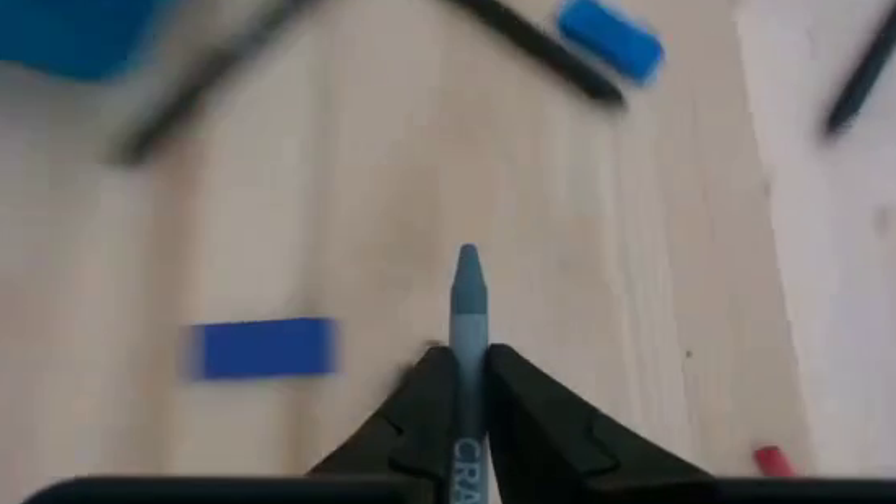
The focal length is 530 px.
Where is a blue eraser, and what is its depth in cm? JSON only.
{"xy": [595, 28], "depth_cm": 22.7}
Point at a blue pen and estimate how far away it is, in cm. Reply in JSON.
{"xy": [469, 299], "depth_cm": 10.7}
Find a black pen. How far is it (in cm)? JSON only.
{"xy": [852, 98], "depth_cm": 23.1}
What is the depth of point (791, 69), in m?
0.235
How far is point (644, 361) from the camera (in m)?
0.196
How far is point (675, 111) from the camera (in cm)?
22.5
